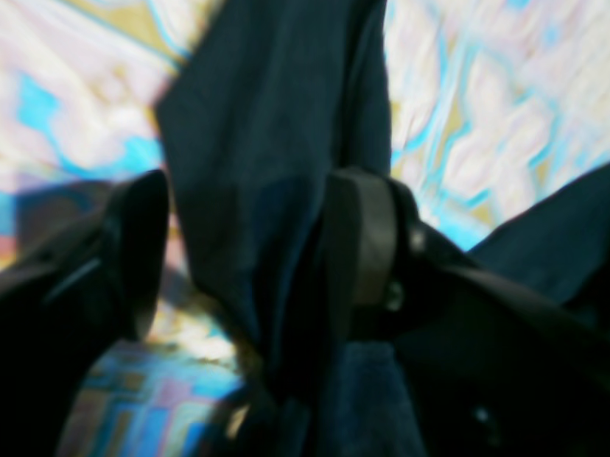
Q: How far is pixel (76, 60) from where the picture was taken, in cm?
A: 11.2
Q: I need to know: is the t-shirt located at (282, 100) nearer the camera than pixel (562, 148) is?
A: yes
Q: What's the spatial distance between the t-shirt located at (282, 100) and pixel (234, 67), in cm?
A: 2.2
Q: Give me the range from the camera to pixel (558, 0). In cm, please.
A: 25.2
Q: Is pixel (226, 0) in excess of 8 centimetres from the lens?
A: yes
